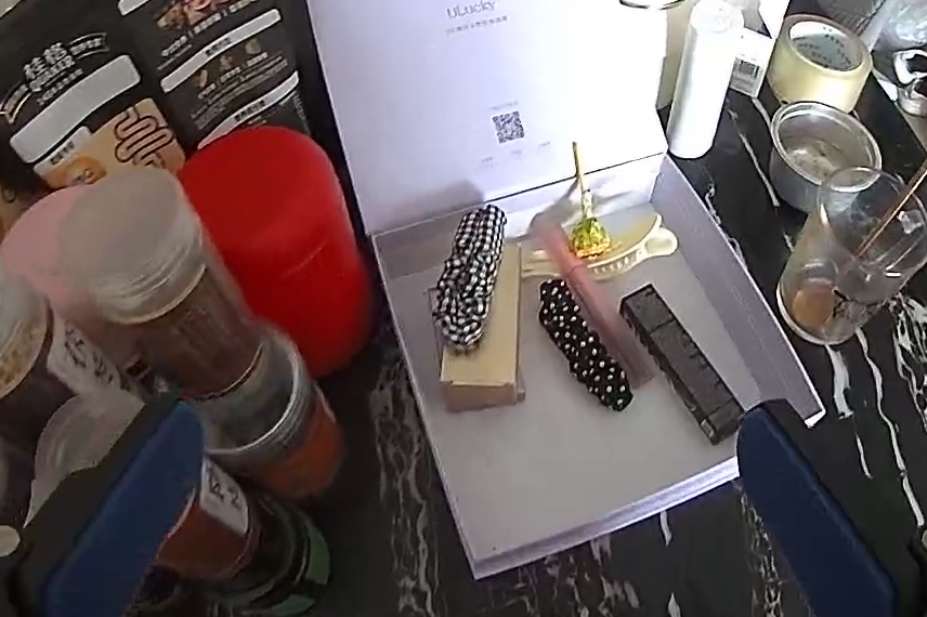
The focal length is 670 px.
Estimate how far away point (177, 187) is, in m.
0.247
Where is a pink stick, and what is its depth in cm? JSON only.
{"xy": [592, 294], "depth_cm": 44.0}
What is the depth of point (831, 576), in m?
0.071
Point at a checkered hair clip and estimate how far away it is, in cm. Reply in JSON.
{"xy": [470, 289], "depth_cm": 37.9}
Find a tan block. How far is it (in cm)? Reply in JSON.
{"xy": [484, 370], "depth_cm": 37.6}
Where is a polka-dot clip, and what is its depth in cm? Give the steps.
Pixel: (584, 349)
Opposite edges: (541, 286), (623, 409)
Span in the image = sqrt((623 - 541)^2 + (409 - 286)^2) = 148 px
Real span ≈ 9.8 cm
Depth = focal length * real span / span in the image = 670 * 9.8 / 148 = 44.4 cm
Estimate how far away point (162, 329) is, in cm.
25.0
